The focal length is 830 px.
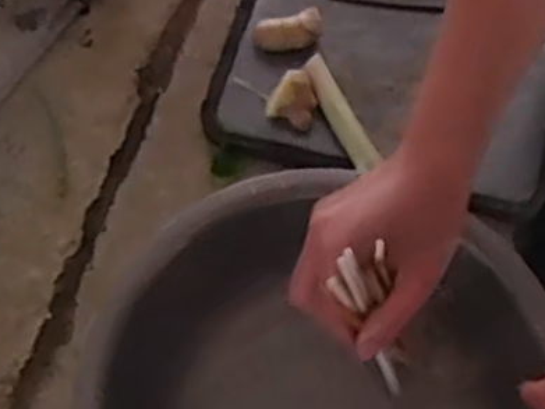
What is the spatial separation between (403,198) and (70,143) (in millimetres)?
382

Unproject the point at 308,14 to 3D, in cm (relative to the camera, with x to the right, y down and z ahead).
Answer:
(3.3, -17.2, 74.5)

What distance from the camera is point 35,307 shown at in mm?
686

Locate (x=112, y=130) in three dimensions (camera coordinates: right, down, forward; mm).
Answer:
(-145, -67, 746)

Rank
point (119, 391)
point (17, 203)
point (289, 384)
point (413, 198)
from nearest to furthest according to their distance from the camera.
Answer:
1. point (413, 198)
2. point (119, 391)
3. point (289, 384)
4. point (17, 203)

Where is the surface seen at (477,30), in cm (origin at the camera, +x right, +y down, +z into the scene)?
(11.1, -9.4, 44.4)

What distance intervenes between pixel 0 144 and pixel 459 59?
459 millimetres

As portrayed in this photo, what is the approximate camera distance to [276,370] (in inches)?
24.73

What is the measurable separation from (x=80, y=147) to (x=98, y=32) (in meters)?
0.126

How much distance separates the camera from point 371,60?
0.749 m

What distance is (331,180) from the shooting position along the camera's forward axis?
0.616 meters

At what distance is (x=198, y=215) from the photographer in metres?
0.601

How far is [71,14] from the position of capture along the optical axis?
78.8 cm

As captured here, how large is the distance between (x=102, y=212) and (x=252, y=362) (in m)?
0.192

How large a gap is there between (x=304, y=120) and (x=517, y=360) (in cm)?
26.1

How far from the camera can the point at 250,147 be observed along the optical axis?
2.369 ft

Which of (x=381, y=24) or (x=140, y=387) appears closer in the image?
(x=140, y=387)

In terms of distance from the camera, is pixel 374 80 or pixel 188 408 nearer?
pixel 188 408

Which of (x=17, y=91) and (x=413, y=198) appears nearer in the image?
(x=413, y=198)

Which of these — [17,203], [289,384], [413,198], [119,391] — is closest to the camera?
[413,198]

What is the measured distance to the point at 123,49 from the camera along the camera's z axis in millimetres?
788

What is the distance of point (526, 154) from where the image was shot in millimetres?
679

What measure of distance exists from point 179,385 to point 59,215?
202 millimetres
